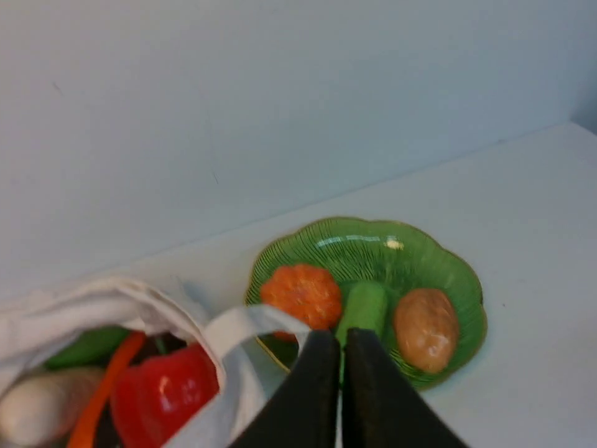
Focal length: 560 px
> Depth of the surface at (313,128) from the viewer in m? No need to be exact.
approximately 0.66 m
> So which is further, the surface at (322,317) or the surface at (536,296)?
the surface at (536,296)
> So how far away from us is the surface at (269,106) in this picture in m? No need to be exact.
approximately 0.61 m
